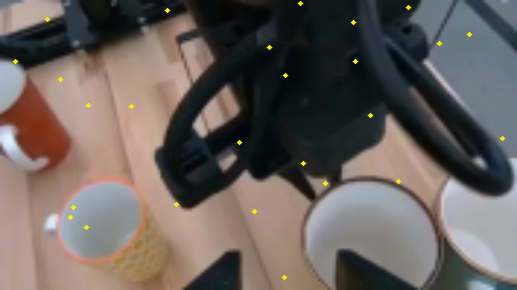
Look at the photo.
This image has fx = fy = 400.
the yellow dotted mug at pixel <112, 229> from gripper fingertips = 355 mm
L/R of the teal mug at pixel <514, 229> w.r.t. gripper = Right
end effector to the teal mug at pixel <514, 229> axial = 141 mm
